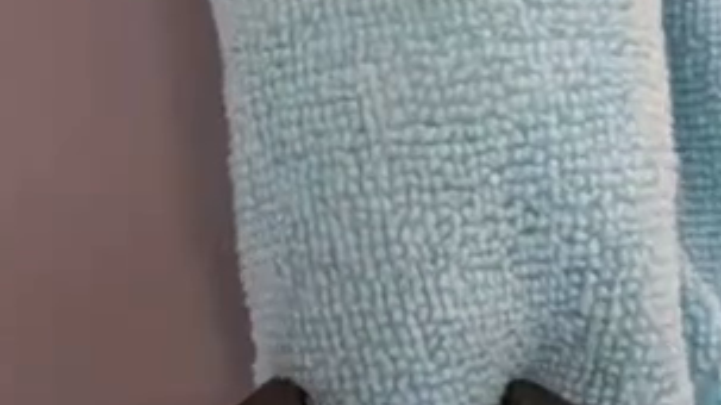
(1) Give me the depth of pixel (707,153).
Solution: 13.6 cm
(2) Next, the distance between the light blue towel @ (450,160) and pixel (393,322).
Solution: 2.2 cm
(3) So is the light blue towel @ (450,160) further from the camera than 7.5 cm, would you say?
Solution: yes
(4) What's the extra depth of pixel (167,251) beyond pixel (436,229)?
Solution: 2.7 cm
(5) Find the real distance, not the image one, between pixel (707,153) and pixel (44,279).
Solution: 11.2 cm
(6) Give me the depth of pixel (205,70).
Solution: 13.6 cm
